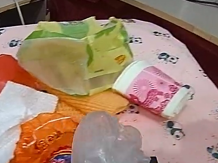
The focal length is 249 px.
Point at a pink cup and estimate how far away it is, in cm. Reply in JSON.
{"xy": [150, 92], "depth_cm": 31.6}
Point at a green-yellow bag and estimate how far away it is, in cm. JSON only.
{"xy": [77, 56], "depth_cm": 26.8}
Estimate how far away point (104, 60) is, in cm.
30.4
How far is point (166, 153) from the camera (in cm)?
28.9
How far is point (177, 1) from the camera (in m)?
0.603
